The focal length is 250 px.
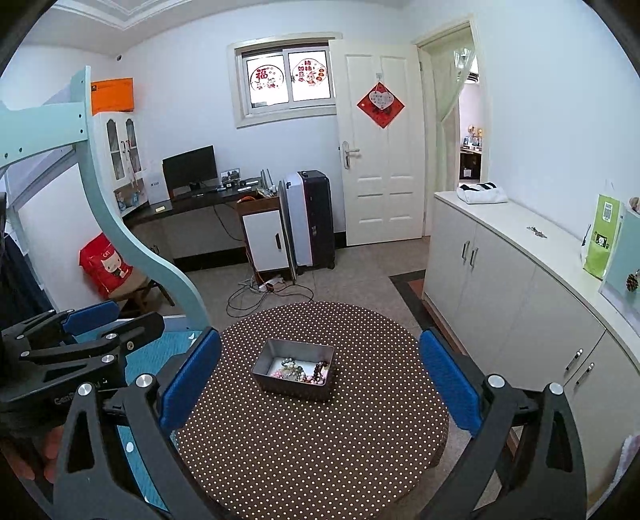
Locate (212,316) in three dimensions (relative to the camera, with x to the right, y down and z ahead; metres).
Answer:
(-0.788, 0.405, 1.641)

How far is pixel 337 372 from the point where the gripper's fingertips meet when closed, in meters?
0.370

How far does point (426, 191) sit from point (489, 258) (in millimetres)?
1565

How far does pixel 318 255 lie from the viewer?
6.493 ft

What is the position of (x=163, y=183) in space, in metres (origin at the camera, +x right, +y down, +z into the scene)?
(-1.402, -0.690, 1.806)

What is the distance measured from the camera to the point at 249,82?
1.646 m

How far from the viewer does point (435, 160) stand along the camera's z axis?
79.23 inches

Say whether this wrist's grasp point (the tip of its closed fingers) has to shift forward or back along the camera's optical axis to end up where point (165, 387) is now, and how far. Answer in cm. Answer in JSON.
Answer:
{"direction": "back", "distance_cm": 6.5}

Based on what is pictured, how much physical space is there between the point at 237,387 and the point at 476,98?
3878 mm

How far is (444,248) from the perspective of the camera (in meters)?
1.161

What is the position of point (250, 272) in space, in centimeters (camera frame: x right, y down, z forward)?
(-61.9, 10.4, 212.5)

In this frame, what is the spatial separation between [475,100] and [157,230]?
419.5 cm

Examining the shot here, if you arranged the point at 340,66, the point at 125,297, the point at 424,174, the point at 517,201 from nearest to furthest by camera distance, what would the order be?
the point at 517,201 → the point at 125,297 → the point at 340,66 → the point at 424,174

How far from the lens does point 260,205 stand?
5.118 ft

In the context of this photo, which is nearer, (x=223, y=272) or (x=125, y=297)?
(x=125, y=297)

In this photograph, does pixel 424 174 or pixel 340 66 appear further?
pixel 424 174

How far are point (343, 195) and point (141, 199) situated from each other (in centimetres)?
184.3

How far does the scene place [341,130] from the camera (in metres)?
1.820

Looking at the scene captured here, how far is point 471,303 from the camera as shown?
967 millimetres

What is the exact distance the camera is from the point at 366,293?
5.747 feet

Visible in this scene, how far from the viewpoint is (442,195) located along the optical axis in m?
1.120

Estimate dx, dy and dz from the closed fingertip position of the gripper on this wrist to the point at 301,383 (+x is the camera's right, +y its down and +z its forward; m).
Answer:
(-0.032, 0.166, 0.240)

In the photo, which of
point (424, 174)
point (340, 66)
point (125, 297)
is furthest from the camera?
point (424, 174)

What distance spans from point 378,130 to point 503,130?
111.5 centimetres

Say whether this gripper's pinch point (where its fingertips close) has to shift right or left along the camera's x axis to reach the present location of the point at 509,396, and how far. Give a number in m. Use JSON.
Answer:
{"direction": "right", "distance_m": 0.065}

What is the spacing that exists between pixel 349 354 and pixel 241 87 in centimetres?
212.7

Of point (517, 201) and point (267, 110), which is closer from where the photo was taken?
point (517, 201)
